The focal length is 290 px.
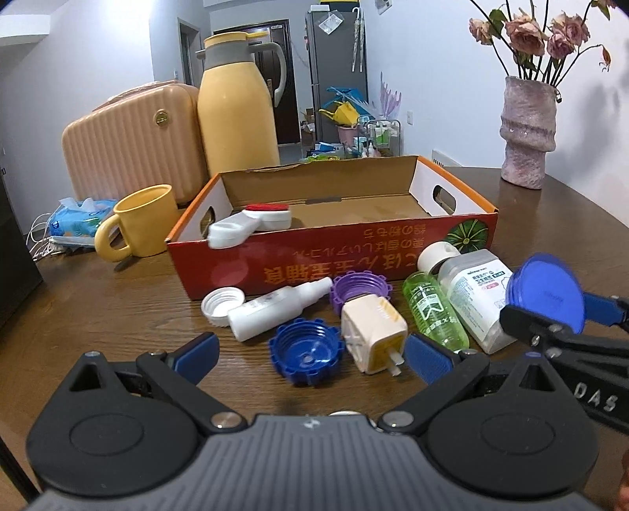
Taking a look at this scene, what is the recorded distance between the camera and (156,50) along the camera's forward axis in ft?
6.301

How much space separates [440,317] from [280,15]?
4.797 m

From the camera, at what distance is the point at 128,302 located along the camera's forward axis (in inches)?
11.41

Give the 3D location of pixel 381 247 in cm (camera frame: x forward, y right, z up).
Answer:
(25.9, 6.1, 1.4)

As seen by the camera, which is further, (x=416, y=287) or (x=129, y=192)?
(x=129, y=192)

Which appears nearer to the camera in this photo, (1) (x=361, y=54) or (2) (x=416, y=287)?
(2) (x=416, y=287)

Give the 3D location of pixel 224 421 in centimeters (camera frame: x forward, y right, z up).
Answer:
(5.8, -2.0, -3.7)

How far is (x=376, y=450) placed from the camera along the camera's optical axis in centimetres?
4.9

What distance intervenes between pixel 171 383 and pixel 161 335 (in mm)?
205

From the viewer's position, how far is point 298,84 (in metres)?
3.812

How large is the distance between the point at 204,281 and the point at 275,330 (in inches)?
3.39

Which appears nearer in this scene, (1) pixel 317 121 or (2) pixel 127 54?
(2) pixel 127 54

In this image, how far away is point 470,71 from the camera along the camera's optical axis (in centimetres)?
89.6

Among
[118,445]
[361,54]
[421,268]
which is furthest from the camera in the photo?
[361,54]

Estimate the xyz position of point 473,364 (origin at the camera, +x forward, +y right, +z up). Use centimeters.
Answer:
(8.2, 5.3, -3.4)

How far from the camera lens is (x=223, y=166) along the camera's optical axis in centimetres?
48.1

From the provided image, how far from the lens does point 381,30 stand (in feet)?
5.757

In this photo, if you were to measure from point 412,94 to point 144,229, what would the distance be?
5.774 feet

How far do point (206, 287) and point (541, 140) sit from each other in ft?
2.107

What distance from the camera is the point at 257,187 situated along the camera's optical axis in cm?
44.7

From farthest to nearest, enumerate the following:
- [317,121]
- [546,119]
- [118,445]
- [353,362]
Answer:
1. [317,121]
2. [546,119]
3. [353,362]
4. [118,445]

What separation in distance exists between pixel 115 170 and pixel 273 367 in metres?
0.488

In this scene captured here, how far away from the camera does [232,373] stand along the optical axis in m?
0.210
